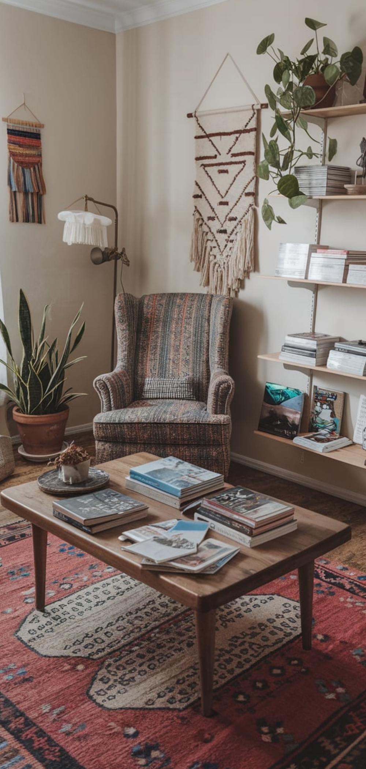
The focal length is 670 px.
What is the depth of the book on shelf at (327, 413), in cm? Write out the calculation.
Edges: (323, 388), (317, 432)
Physical size ~ 22.9 cm
Size in the image = sqrt((323 - 317)**2 + (432 - 388)**2) = 44 px
Distance from the camera = focal length * physical size / size in the image = 670 * 22.9 / 44 = 348.7 cm
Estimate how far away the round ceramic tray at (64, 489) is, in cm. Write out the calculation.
Edges: (37, 484), (109, 479)
Physical size ~ 24.5 cm
Size in the image = sqrt((109 - 37)**2 + (484 - 479)**2) = 72 px
Distance from the camera = focal length * physical size / size in the image = 670 * 24.5 / 72 = 228.0 cm
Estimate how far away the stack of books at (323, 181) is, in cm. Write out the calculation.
Edges: (294, 172), (352, 172)
Physical size ~ 27.1 cm
Size in the image = 352 - 294 = 58 px
Distance from the camera = focal length * physical size / size in the image = 670 * 27.1 / 58 = 313.1 cm
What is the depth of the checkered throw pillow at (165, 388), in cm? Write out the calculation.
Edges: (143, 387), (195, 388)
Physical size ~ 29.8 cm
Size in the image = sqrt((195 - 143)**2 + (388 - 387)**2) = 52 px
Distance from the camera = focal length * physical size / size in the image = 670 * 29.8 / 52 = 384.0 cm
